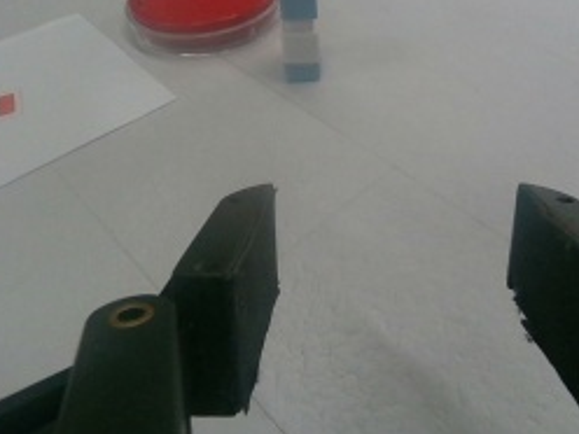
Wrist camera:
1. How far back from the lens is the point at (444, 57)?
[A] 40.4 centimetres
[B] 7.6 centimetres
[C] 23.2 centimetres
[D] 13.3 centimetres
C
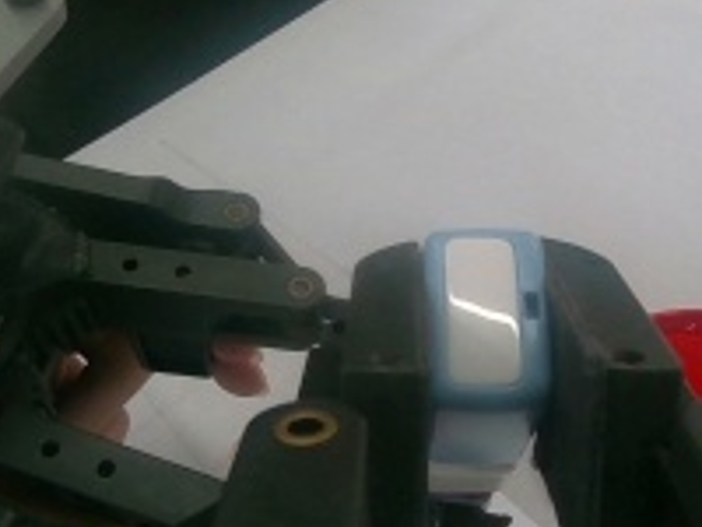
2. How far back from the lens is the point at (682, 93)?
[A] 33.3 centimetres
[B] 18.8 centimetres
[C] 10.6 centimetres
A
